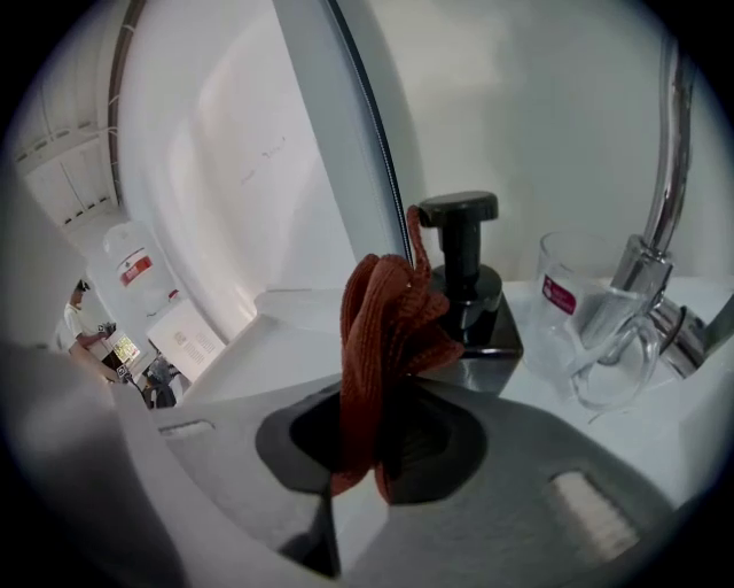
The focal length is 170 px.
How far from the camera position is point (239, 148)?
6.58 inches

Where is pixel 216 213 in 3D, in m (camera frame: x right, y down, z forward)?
(-0.301, -0.150, 0.259)

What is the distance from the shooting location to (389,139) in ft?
0.764

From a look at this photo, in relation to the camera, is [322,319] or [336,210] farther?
[322,319]

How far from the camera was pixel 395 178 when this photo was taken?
0.270 m

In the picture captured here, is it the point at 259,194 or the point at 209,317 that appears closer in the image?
the point at 259,194

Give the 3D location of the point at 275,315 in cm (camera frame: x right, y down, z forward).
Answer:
(-17.0, 4.8, 29.3)

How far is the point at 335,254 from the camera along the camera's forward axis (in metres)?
0.217

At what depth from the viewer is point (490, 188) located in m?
0.223

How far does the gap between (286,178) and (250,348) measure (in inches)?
11.01

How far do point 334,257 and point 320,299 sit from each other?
0.067 m

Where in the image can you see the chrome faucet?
(664, 194)

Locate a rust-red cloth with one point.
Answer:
(384,326)

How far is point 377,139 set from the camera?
0.234 metres

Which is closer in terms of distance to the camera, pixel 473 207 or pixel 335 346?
pixel 473 207

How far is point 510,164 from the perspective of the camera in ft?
0.616

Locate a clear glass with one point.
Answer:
(583, 312)

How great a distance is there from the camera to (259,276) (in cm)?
31.2

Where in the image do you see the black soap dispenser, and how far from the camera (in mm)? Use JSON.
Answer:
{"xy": [466, 272], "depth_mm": 98}

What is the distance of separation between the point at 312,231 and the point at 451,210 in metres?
0.175

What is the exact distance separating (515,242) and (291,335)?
1.396 ft
